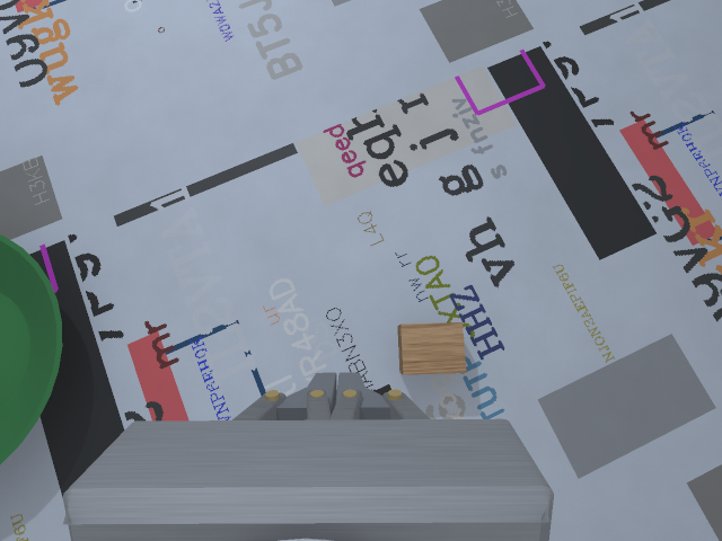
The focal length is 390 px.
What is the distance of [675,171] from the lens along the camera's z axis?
247 millimetres

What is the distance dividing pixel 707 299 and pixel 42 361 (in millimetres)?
377

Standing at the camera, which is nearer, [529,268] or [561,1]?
[529,268]

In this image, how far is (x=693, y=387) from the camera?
0.728ft

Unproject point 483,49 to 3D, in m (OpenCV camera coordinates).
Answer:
(0.082, -0.149, 0.264)

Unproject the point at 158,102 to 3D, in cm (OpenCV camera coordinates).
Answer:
(-13.2, -11.0, 25.6)

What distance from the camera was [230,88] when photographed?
25.8cm

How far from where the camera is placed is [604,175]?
0.247m

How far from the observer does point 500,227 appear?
240mm

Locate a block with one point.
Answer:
[431, 348]

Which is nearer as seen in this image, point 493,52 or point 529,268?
point 529,268

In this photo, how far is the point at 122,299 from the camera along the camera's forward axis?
0.231 m

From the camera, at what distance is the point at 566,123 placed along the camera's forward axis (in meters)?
0.254

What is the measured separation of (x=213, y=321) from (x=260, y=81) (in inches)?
6.24

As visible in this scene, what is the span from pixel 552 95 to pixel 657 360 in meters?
0.175

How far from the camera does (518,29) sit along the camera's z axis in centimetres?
26.7

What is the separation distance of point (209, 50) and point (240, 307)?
17.6 cm

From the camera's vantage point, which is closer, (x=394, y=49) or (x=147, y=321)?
(x=147, y=321)
